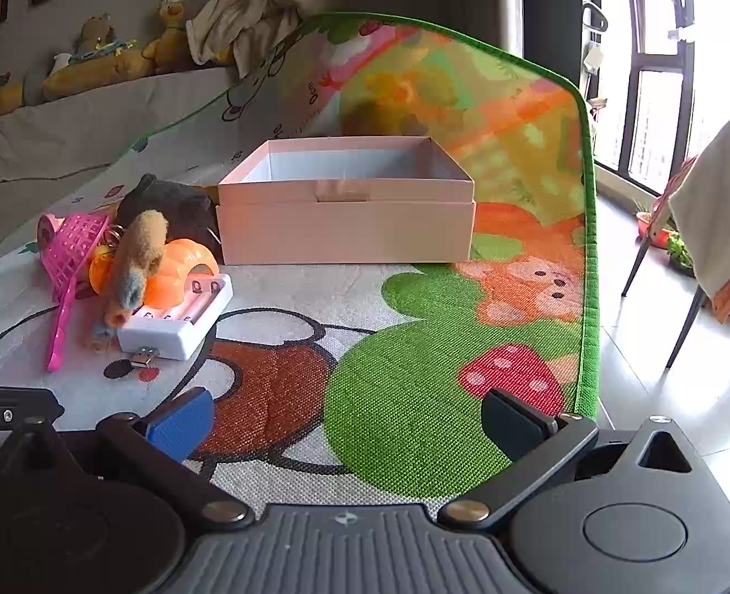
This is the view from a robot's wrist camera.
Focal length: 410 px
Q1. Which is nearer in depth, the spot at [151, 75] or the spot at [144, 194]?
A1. the spot at [144, 194]

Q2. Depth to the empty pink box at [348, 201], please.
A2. approx. 29.3 centimetres

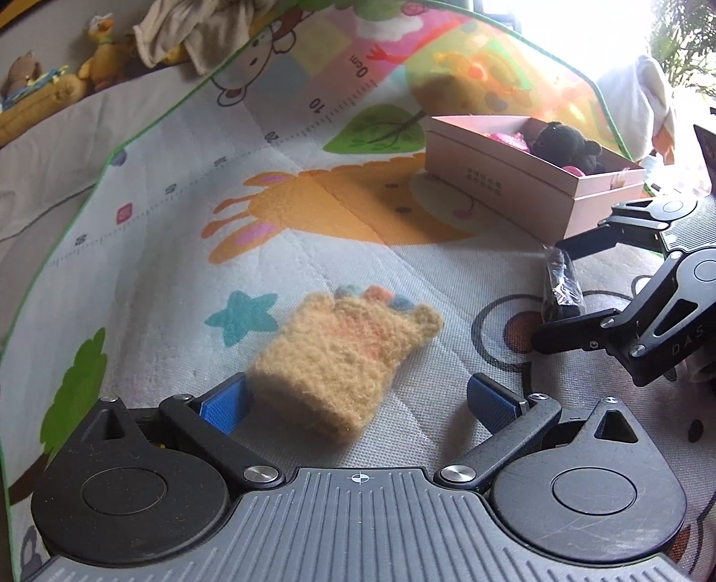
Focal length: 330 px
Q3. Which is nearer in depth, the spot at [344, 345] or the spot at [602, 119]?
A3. the spot at [344, 345]

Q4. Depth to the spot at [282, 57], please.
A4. approx. 50.8 centimetres

